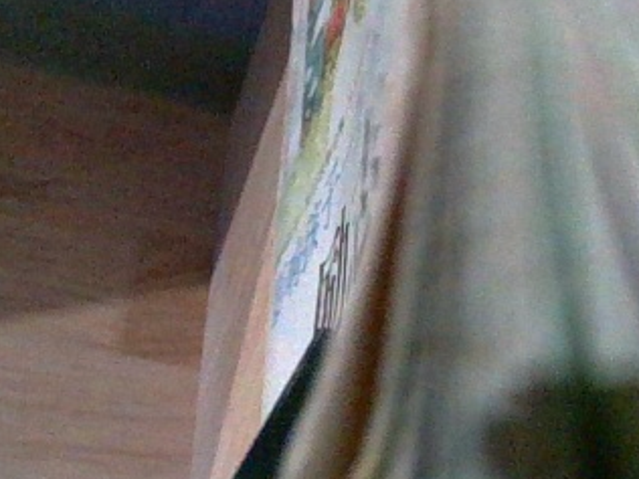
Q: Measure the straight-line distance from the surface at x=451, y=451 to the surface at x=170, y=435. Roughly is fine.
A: About 279 millimetres.
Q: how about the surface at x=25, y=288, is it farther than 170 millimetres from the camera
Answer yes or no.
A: Yes.
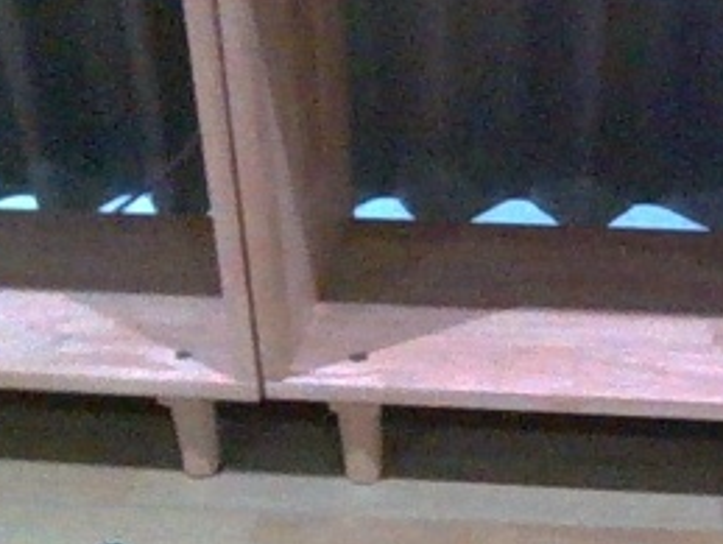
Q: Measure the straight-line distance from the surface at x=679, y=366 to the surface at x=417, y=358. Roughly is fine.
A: About 219 millimetres.
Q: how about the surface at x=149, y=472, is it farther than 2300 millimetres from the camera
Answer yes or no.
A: No.
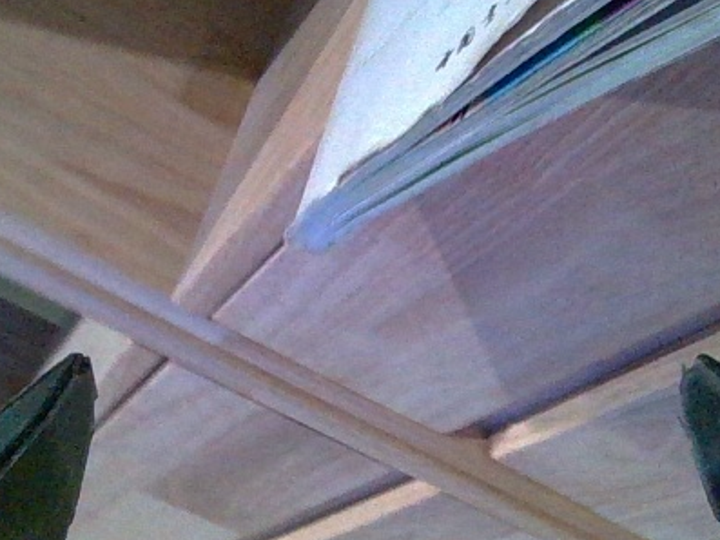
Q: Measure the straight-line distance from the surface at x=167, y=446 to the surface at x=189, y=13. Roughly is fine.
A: About 266 millimetres.
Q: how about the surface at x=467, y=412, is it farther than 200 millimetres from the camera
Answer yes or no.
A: Yes.
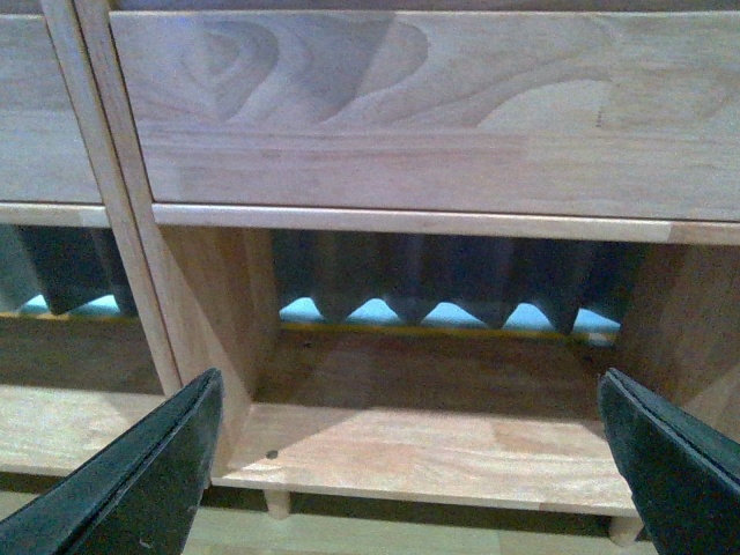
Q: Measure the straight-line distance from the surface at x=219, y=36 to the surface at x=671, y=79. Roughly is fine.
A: About 295 millimetres.
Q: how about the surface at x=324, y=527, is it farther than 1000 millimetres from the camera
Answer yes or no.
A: No.
